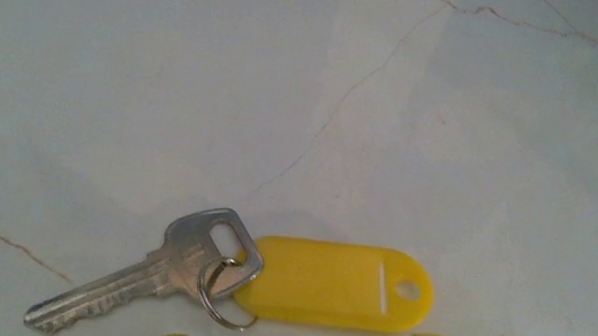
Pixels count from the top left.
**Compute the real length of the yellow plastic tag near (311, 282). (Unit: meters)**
Around 0.044 meters.

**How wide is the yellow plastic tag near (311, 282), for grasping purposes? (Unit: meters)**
Around 0.020 meters.

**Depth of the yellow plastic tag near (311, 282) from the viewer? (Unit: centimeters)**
Around 10.8 centimeters.

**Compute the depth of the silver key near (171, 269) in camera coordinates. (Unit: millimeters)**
Around 108 millimeters.

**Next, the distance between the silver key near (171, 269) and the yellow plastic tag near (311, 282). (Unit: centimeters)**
Around 3.4 centimeters.

